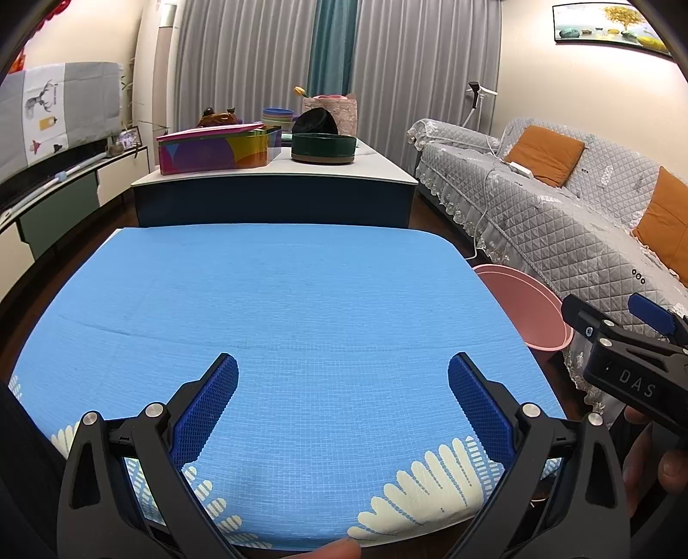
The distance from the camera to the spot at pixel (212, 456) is 150mm.
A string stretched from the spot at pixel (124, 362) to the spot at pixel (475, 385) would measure 303mm.
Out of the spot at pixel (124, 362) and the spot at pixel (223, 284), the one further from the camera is the spot at pixel (223, 284).
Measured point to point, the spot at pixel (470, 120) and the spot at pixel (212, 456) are 2595mm apart.
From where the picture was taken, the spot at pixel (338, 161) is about 503mm away.
